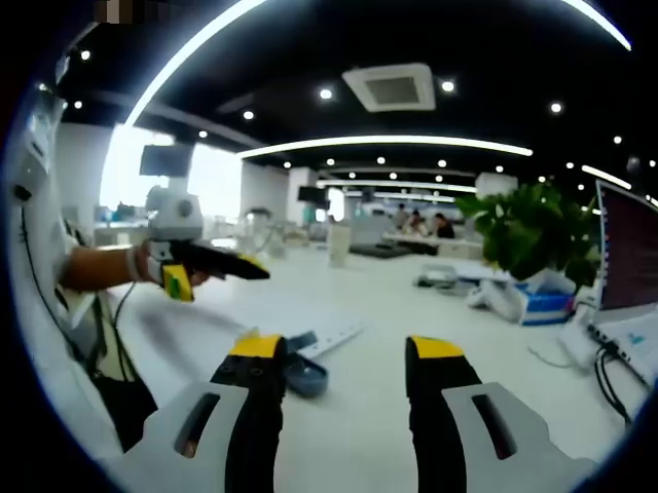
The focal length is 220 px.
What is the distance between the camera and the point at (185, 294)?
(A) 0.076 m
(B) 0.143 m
(B) 0.143 m
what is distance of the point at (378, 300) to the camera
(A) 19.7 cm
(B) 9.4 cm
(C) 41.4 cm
(C) 41.4 cm
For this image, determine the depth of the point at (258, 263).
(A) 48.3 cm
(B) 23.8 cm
(B) 23.8 cm
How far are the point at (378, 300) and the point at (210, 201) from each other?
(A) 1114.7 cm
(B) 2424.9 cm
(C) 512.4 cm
(C) 512.4 cm
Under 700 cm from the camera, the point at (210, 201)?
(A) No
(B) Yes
(B) Yes
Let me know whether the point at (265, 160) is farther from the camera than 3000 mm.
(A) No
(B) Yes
(B) Yes
